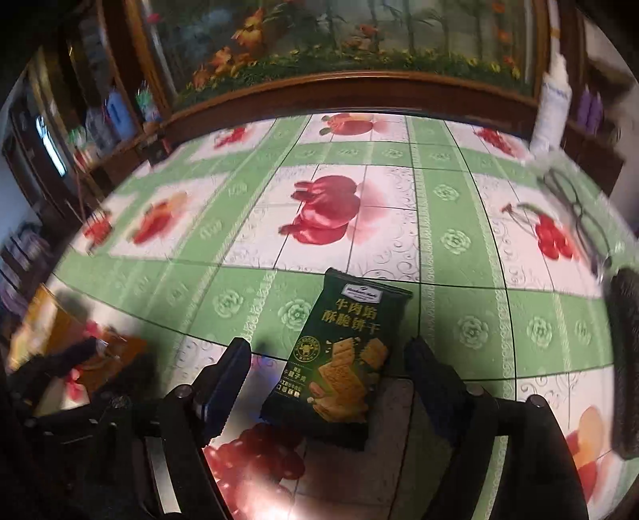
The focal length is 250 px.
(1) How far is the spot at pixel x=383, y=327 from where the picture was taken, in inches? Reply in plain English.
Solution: The range from the camera to the spot at pixel x=383, y=327 is 4.7 inches.
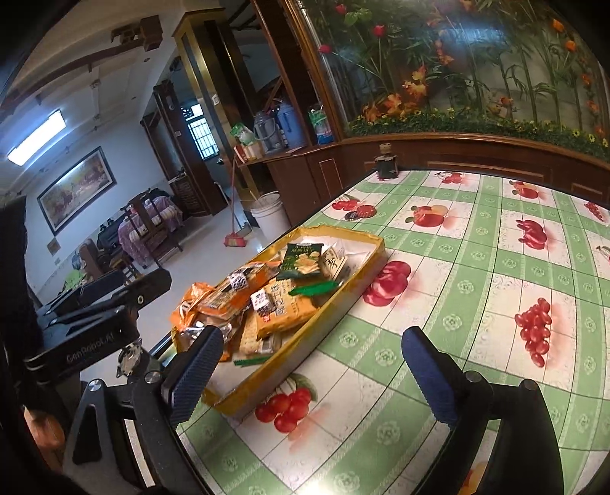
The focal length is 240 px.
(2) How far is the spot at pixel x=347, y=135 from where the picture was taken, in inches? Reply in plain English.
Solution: The range from the camera to the spot at pixel x=347, y=135 is 52.5 inches.
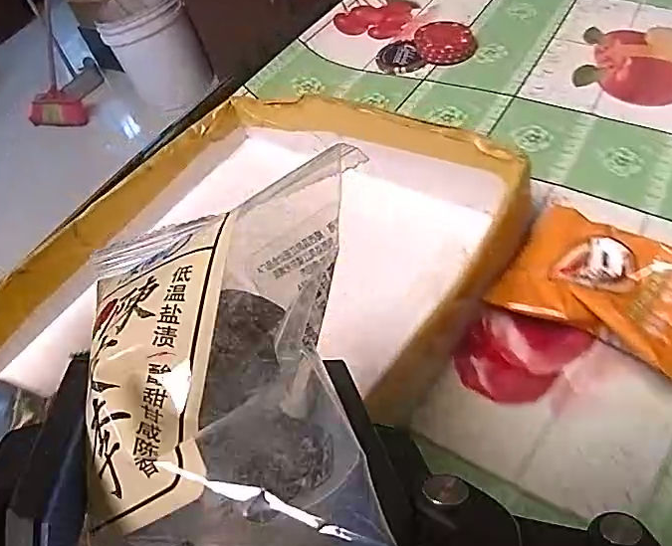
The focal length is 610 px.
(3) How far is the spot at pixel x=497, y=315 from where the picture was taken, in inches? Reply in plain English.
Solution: The range from the camera to the spot at pixel x=497, y=315 is 9.4 inches.
